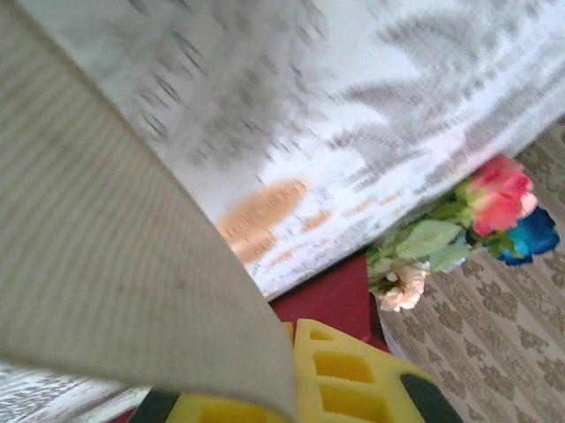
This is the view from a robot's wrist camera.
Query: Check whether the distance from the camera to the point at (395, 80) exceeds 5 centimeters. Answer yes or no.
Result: Yes
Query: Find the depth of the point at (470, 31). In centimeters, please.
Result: I'd estimate 10.2 centimeters.
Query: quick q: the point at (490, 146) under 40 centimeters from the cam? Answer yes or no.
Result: Yes
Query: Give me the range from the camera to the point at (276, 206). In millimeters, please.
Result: Close to 136 millimeters.
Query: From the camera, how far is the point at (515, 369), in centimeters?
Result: 57.5 centimeters from the camera.
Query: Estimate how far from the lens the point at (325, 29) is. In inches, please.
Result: It's 2.7 inches away.
